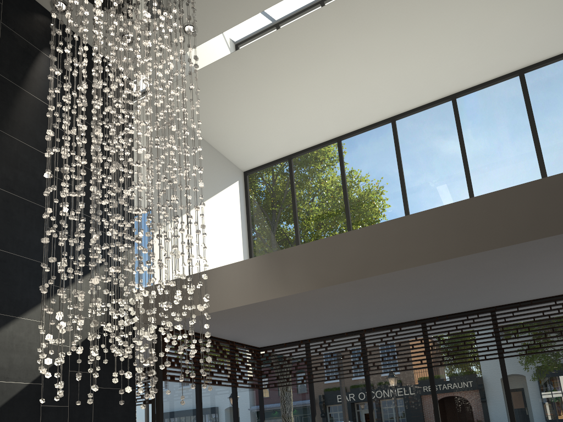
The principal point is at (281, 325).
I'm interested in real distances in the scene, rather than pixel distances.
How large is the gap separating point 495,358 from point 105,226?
4698 millimetres

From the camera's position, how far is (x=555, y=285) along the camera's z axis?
519 cm

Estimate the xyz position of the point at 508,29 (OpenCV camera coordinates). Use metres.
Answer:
(2.72, -3.53, 5.67)

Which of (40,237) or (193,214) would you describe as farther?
(193,214)

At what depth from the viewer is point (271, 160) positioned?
7.99 metres

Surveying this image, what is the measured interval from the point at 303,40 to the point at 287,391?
4.65 m

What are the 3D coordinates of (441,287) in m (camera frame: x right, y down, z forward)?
(1.66, -0.39, 4.92)

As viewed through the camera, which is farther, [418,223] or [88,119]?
[88,119]

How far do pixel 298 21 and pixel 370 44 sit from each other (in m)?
0.97

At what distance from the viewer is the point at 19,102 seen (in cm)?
444

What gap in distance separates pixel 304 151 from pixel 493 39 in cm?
301

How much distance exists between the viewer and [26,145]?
443 cm

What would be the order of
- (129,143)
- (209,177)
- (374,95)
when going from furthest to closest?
(209,177)
(374,95)
(129,143)

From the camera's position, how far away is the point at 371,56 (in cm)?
591

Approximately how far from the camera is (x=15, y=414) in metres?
3.89

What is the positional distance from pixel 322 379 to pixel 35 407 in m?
3.96

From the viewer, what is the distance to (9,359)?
392cm

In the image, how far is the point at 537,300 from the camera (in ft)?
18.9

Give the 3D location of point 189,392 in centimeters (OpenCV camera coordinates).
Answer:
(-114, 85, 591)

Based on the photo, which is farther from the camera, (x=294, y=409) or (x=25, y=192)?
(x=294, y=409)

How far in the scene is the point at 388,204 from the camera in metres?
6.91

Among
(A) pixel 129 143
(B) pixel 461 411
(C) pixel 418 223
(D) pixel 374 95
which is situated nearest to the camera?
(C) pixel 418 223

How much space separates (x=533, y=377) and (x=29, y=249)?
18.5 ft
